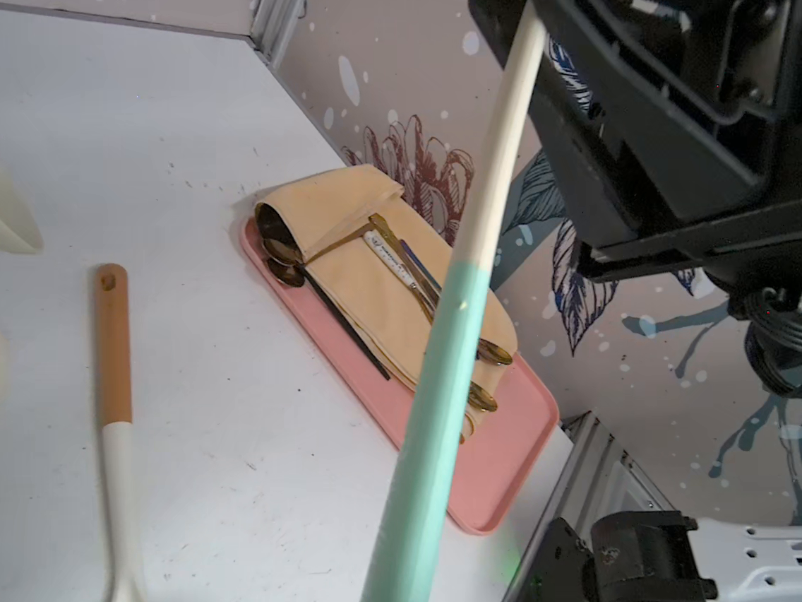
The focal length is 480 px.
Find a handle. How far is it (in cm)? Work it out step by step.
Pixel: (111, 277)
Edges: (110, 263), (115, 422)
Size in the image = sqrt((115 - 110)^2 + (422 - 263)^2) = 159 px
True size ≈ 11.7 cm
Distance from the camera = focal length * true size / size in the image = 480 * 11.7 / 159 = 35.3 cm
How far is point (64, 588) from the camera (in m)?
0.266
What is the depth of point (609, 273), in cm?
17.6
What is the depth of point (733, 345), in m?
0.573
